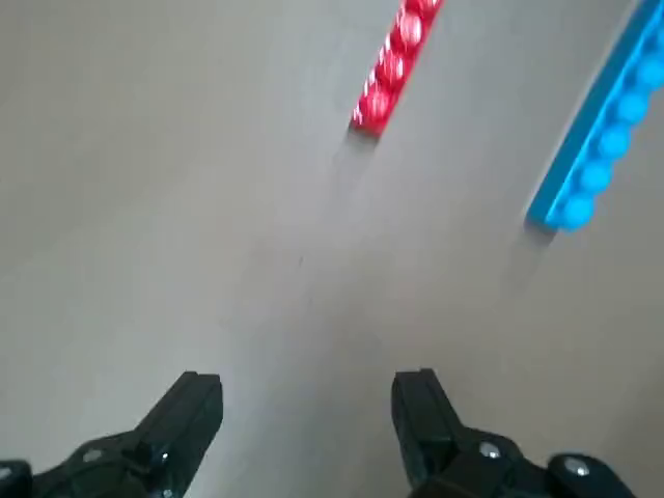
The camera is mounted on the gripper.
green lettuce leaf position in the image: No green lettuce leaf in this image
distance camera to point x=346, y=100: 370mm
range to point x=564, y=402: 419mm
